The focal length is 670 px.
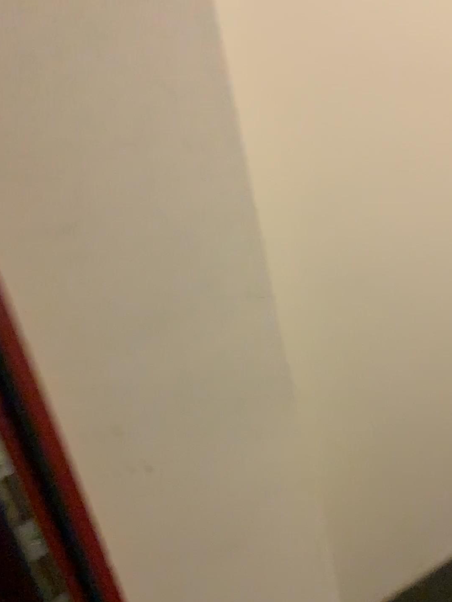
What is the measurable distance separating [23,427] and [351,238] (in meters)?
0.85

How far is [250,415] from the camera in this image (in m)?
0.74

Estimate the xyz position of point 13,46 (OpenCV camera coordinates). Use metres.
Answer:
(-0.15, -0.19, 0.50)

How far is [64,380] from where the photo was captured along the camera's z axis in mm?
563

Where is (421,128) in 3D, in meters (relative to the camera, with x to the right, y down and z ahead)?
(0.36, -0.32, 1.25)

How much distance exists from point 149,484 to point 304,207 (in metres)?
0.67

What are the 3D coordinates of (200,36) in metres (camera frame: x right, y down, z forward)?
(-0.02, -0.24, 0.63)

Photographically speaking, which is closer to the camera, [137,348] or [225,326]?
[137,348]

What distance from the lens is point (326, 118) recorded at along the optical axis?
1154 mm

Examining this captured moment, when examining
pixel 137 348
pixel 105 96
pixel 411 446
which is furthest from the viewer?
pixel 411 446

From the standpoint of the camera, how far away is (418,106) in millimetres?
1230

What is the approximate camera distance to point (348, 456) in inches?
54.4

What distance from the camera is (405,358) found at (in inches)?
54.6

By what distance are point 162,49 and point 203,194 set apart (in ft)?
0.44

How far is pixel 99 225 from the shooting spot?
0.57 meters

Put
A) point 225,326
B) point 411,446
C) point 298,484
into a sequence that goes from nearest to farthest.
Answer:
1. point 225,326
2. point 298,484
3. point 411,446

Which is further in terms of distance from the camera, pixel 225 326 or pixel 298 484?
pixel 298 484

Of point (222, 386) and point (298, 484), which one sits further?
point (298, 484)

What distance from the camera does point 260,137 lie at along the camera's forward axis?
111 centimetres

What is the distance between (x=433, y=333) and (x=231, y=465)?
812mm

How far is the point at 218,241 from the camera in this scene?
68cm

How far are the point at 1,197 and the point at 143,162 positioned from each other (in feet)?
0.46

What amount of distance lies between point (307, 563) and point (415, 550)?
815mm
